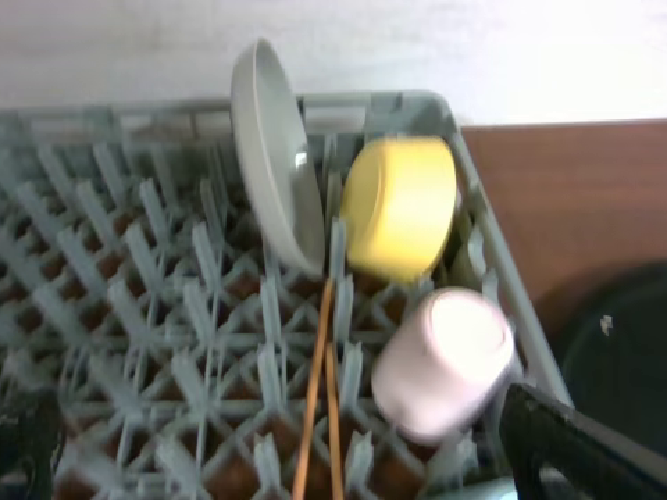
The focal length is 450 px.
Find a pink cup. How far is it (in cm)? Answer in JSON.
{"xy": [446, 354], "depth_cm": 25.4}
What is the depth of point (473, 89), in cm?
52.2
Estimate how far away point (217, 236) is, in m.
0.433
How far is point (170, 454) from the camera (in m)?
0.252
